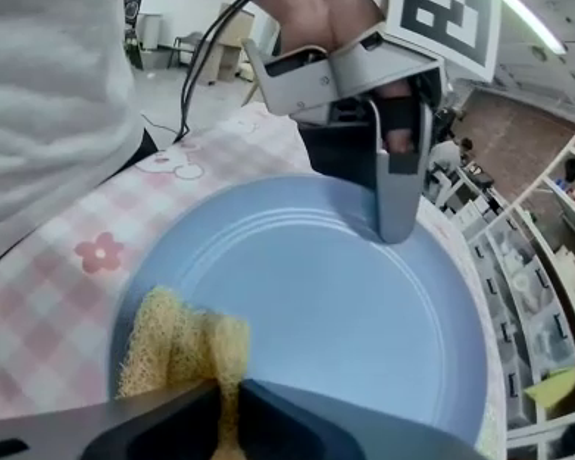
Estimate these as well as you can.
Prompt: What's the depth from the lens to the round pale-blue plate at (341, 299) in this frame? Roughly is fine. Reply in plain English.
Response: It's roughly 15 cm from the lens.

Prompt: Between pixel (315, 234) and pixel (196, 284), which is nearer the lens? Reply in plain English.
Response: Pixel (196, 284), by the look of it.

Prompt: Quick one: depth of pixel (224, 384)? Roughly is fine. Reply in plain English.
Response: Approximately 8 cm.

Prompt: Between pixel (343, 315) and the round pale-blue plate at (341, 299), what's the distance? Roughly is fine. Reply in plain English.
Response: About 1 cm.

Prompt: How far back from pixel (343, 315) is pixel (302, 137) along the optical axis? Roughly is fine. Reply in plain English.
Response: Around 5 cm deeper.

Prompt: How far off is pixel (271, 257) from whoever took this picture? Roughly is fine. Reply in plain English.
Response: I'd estimate 15 cm.

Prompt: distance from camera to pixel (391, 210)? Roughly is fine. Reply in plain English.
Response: 16 cm or so.

